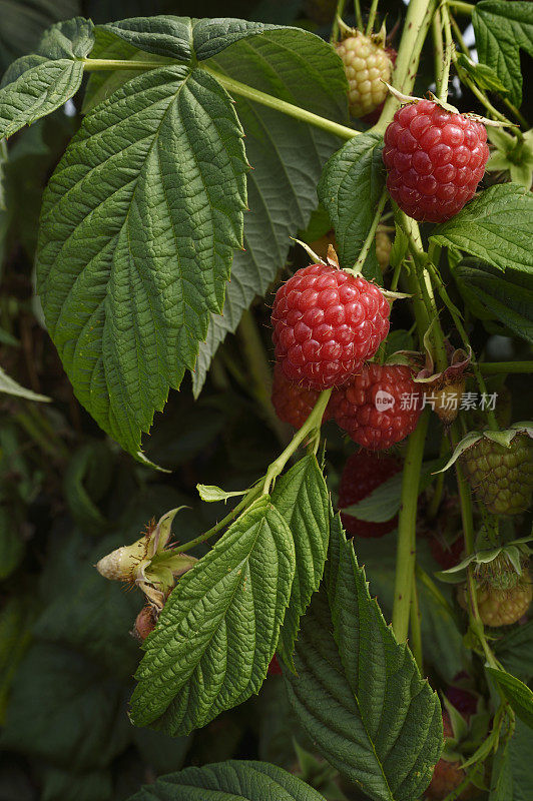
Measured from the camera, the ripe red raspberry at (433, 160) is 19.6 cm away.
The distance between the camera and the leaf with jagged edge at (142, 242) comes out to 21.2 cm.
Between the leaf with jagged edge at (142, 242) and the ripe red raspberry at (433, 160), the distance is 5.9 cm.
